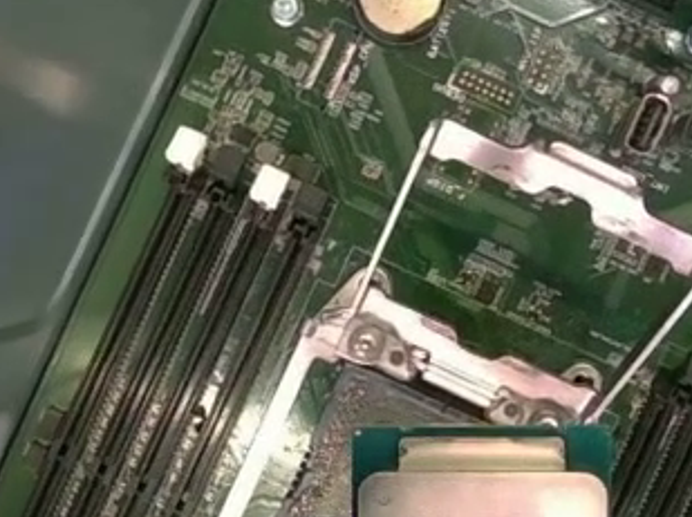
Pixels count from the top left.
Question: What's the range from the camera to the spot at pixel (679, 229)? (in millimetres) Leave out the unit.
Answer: 207

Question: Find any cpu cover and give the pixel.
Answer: (565, 175)

